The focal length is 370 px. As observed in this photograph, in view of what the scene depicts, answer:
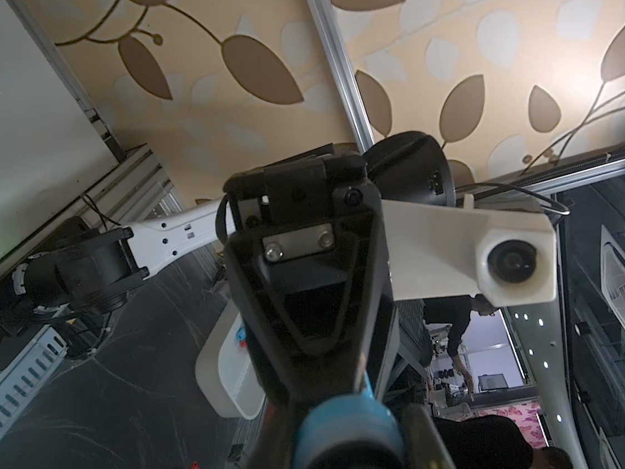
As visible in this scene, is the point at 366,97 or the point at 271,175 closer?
the point at 271,175

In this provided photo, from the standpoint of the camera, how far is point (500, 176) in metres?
0.648

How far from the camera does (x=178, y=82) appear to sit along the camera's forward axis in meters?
0.658

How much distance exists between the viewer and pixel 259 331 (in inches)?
4.89

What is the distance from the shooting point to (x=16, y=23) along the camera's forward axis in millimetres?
546

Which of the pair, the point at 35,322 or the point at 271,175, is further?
the point at 35,322

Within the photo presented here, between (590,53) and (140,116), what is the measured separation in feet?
2.492

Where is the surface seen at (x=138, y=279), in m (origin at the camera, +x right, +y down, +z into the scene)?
(-0.199, 0.048, 0.461)

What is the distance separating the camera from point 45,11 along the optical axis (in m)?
0.627

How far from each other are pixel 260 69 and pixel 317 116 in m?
0.118

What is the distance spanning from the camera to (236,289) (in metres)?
0.144

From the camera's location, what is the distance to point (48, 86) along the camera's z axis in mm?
572

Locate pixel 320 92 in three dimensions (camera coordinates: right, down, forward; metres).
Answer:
(0.016, -0.227, 0.625)

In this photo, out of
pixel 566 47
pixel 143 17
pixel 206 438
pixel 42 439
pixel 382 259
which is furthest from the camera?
pixel 206 438

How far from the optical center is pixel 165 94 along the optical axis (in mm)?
674

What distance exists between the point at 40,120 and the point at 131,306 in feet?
0.914

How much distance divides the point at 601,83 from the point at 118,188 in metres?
0.800

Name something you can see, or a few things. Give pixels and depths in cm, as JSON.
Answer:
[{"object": "stamp cap", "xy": [349, 465], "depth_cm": 6.7}]
